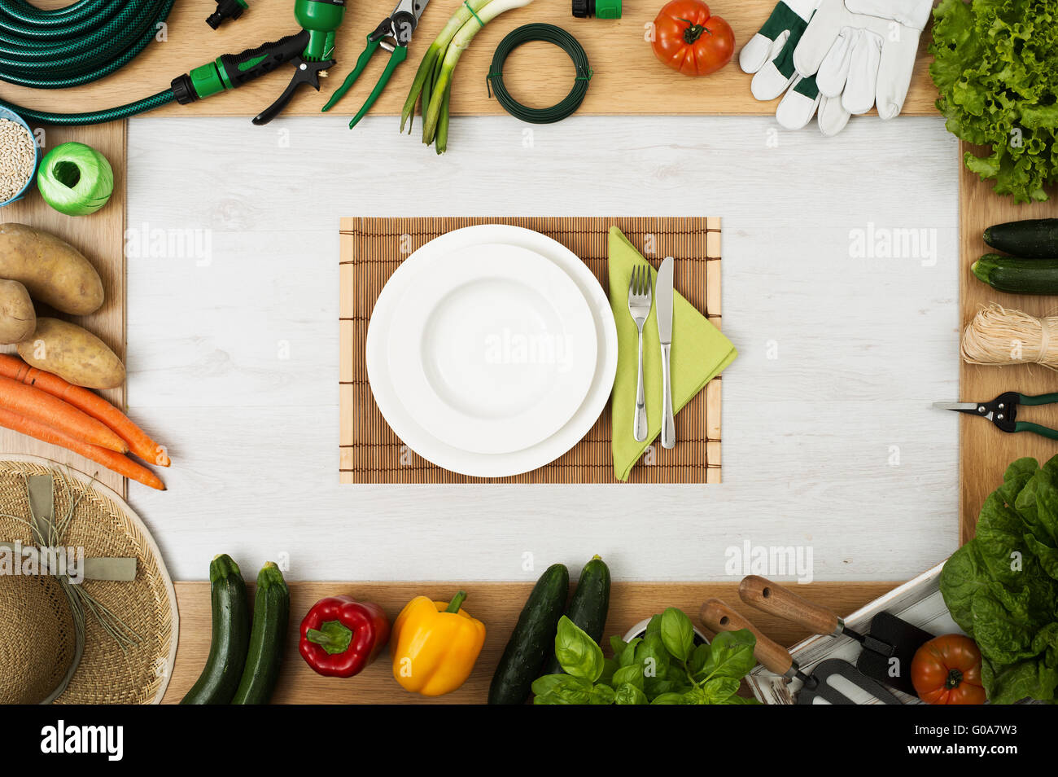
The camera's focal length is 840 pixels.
A string stretched from the wooden-handled trowel at (821, 619) to the green cloth napkin at (686, 356) would measure 33.3 cm.
The picture puts the wooden-handled trowel at (821, 619) at a depth of 93.2 cm.
Seen from the camera, the bamboo placemat lies at a depth of 103.3 cm.
The camera sees the white dinner plate at (450, 451) at a depth of 100.9 cm.
